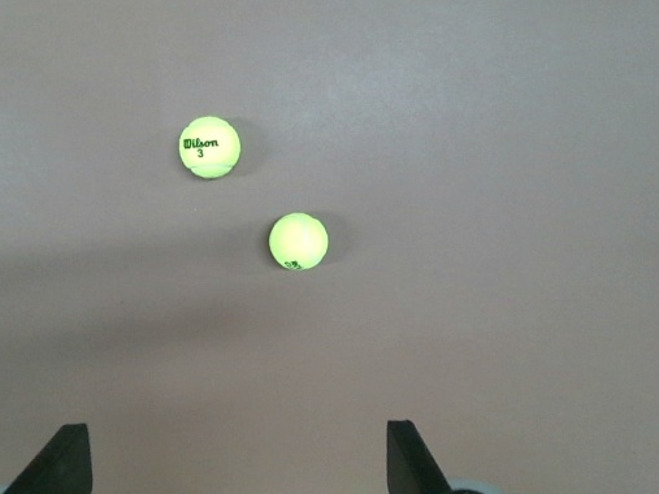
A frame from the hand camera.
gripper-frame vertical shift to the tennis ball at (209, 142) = up by 12.8 centimeters
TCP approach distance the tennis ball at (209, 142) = 39.5 centimeters
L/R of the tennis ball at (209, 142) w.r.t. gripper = left
